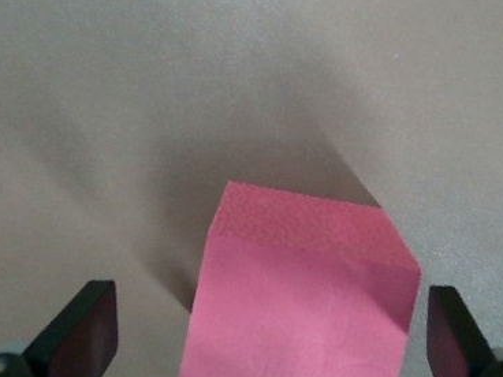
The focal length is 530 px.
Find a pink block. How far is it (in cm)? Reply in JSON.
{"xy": [309, 280], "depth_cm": 14.4}
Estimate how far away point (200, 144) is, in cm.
20.0
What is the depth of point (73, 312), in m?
0.129
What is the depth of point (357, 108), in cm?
20.1
